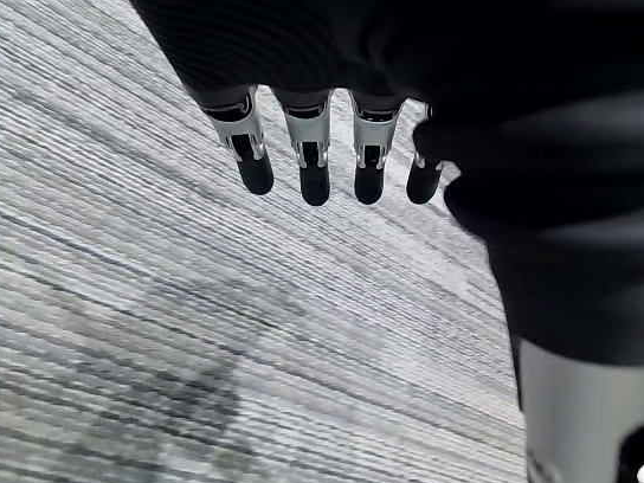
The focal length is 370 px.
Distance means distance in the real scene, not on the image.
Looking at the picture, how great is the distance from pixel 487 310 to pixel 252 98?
449mm

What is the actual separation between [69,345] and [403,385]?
258mm

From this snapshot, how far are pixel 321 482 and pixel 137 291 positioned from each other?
0.587 ft

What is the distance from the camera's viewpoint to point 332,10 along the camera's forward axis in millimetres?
66

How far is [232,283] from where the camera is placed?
11.31 inches

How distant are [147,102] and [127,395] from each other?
243mm

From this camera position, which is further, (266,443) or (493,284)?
(493,284)

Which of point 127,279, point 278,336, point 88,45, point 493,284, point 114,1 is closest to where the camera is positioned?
point 127,279

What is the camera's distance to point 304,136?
155 mm

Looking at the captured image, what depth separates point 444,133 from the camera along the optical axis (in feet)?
0.202

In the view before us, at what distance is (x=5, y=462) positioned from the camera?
0.170 metres

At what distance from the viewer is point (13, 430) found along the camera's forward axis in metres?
0.178

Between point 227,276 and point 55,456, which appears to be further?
point 227,276

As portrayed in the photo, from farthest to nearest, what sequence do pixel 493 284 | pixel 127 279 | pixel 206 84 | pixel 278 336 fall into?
1. pixel 493 284
2. pixel 278 336
3. pixel 127 279
4. pixel 206 84

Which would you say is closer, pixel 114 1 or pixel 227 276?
pixel 227 276

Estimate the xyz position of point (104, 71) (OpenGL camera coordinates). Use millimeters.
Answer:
(-178, 138, -326)

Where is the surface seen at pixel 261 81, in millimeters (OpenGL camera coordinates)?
(-14, 37, -91)

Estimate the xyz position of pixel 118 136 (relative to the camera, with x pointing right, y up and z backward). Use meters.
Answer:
(-0.155, 0.079, -0.301)

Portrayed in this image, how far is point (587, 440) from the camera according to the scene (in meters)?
0.066

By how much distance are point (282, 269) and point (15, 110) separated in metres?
0.212

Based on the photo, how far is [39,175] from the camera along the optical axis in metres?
0.252

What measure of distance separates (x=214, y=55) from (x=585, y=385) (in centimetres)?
9.8

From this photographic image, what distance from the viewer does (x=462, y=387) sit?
0.372m
